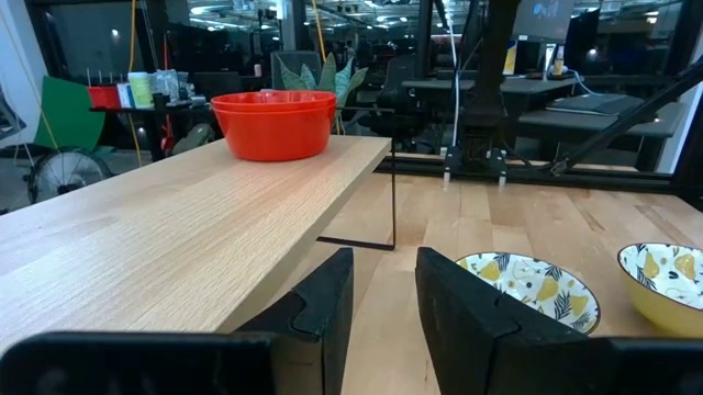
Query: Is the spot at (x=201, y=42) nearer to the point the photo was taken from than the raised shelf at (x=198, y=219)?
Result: No.
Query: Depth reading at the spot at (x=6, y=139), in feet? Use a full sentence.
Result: From the lens, the spot at (x=6, y=139) is about 10.4 feet away.
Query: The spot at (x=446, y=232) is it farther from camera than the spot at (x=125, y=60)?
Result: No.
